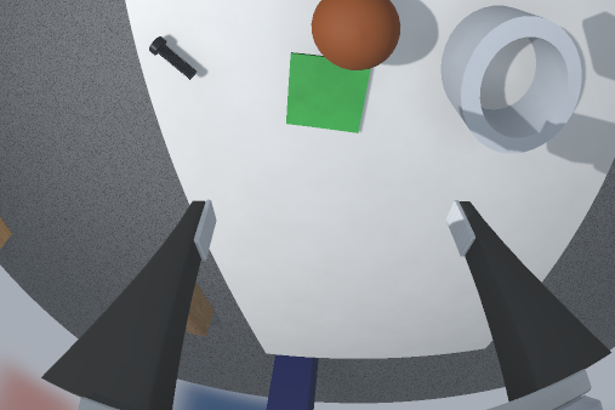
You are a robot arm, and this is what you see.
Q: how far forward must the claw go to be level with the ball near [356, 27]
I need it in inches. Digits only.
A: 4.2
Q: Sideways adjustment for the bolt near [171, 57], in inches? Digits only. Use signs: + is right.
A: -4.6
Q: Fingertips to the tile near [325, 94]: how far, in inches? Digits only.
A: 6.4
